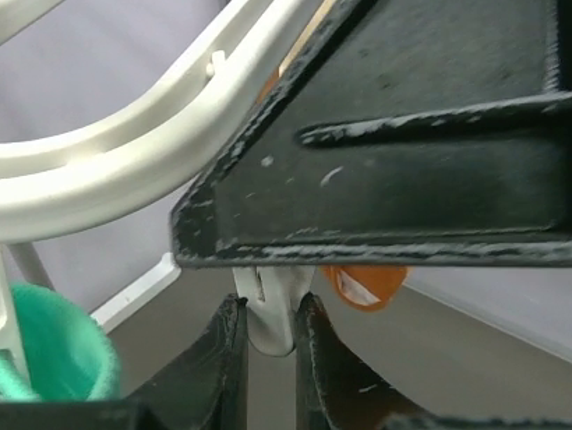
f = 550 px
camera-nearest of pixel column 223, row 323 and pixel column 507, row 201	pixel column 507, row 201
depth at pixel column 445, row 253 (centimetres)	8.7
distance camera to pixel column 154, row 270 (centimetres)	76.3
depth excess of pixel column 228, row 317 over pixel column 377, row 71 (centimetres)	2.9
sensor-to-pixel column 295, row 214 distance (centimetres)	10.1
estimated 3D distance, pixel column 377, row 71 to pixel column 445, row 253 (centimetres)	3.3
